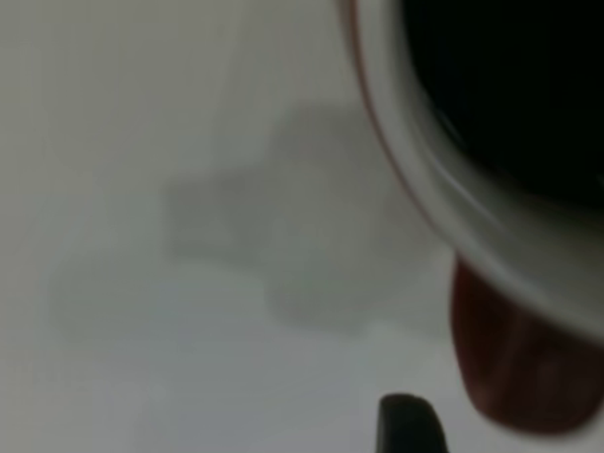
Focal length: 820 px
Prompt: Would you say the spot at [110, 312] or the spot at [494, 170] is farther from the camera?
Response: The spot at [110, 312].

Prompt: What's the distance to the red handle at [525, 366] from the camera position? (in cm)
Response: 21.7 cm.

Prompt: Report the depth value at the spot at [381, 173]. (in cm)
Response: 20.1 cm.

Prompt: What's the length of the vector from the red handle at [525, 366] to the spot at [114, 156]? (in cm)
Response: 12.0 cm.

